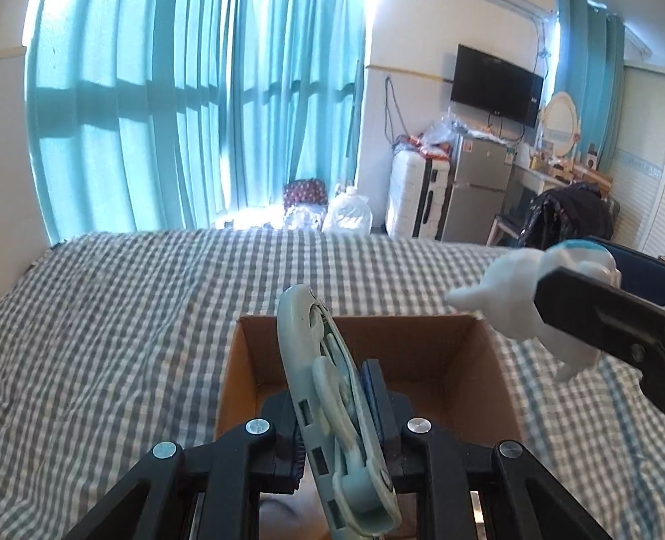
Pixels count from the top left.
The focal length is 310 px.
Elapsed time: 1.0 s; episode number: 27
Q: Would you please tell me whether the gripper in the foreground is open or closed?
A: Closed around an object
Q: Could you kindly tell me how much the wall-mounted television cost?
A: The photo can't show its price.
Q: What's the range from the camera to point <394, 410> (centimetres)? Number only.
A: 8.3
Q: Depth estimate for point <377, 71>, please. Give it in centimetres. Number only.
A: 168.1
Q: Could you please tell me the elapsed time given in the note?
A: 1.0 s
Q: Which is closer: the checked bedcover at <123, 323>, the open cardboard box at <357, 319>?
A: open cardboard box
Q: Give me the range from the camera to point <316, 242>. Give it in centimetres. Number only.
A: 50.1
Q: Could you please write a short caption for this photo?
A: A robot gripper with a pale green plastic object works over a cardboard box on a checked bedcover in a sunlit room.
